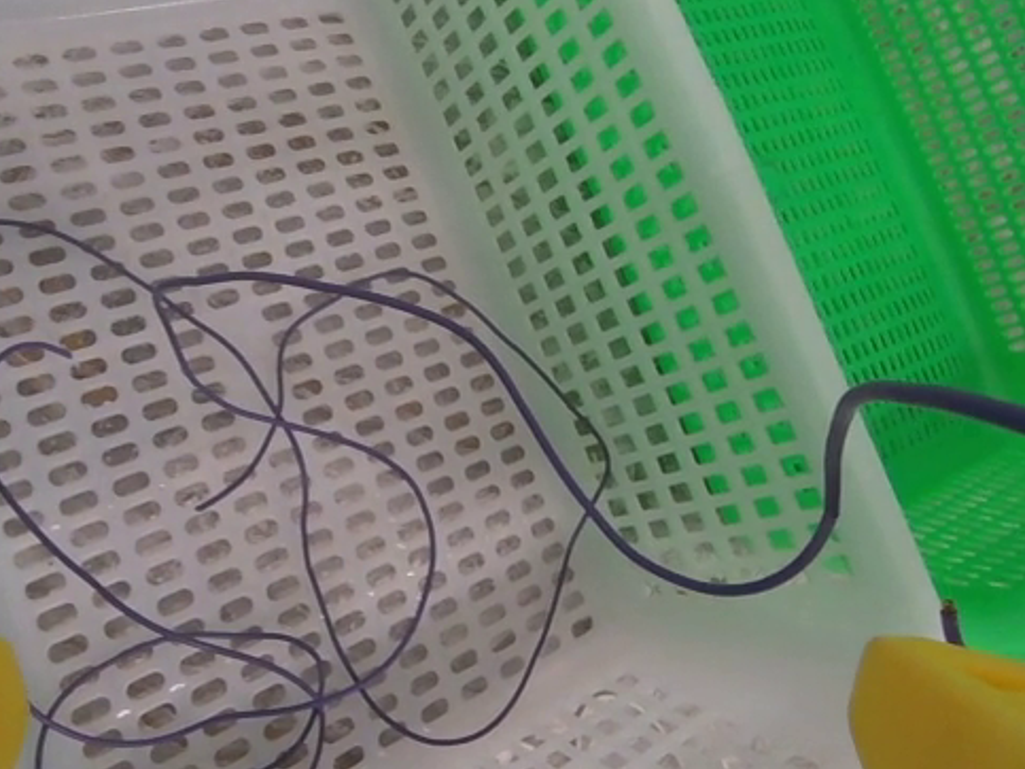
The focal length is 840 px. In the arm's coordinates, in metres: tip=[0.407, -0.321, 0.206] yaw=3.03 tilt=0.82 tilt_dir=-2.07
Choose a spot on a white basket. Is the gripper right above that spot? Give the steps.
White basket: at (340, 71)
Going straight down, the gripper lands at: (216, 650)
Error right in the image ≈ 0.030 m
Error up in the image ≈ 0.207 m
Image right, in the arm's axes = (cos(yaw), sin(yaw)) = (cos(3.03), sin(3.03)) = (-0.994, 0.111)
Image up, in the arm's axes = (-sin(yaw), cos(yaw)) = (-0.111, -0.994)
Move = error right × image right + error up × image up = 0.030 × (-0.994, 0.111) + 0.207 × (-0.111, -0.994) = (-0.053, -0.202) m
Goal = tip + move = (0.407, -0.321) + (-0.053, -0.202) = (0.354, -0.523) m
Length of the move = √((-0.053)² + (-0.202)²) = 0.209 m
Lined up (within 0.02 m)? 0.209 ≥ 0.02, so no
